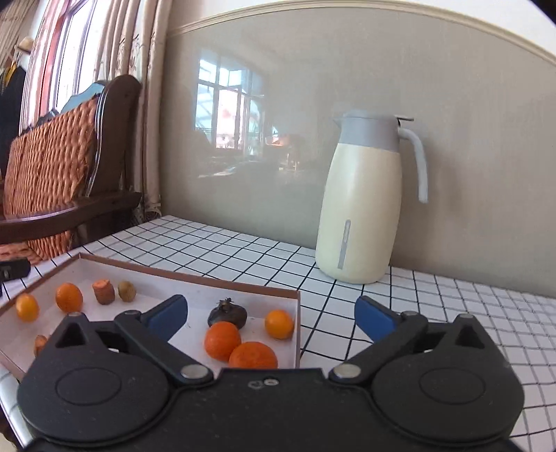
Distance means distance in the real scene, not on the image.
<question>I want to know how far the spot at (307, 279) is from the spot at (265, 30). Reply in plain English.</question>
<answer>Around 555mm.</answer>
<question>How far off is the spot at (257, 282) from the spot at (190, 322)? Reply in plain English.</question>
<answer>Roughly 139mm.</answer>
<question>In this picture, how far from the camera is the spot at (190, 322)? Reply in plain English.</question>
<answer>281mm or so.</answer>
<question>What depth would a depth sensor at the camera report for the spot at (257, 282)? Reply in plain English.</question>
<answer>The depth is 395mm.</answer>
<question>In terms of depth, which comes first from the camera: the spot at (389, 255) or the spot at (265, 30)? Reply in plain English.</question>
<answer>Looks like the spot at (389, 255).</answer>
